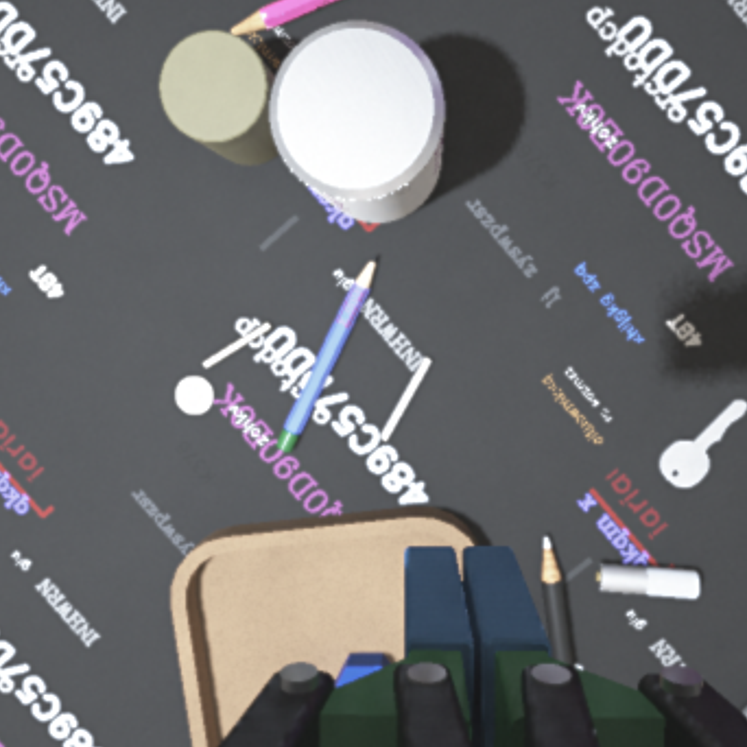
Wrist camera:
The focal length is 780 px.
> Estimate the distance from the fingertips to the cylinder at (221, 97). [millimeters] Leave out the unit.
270
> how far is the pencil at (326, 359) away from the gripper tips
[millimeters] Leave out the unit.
278
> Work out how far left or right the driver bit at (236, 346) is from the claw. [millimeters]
left by 99
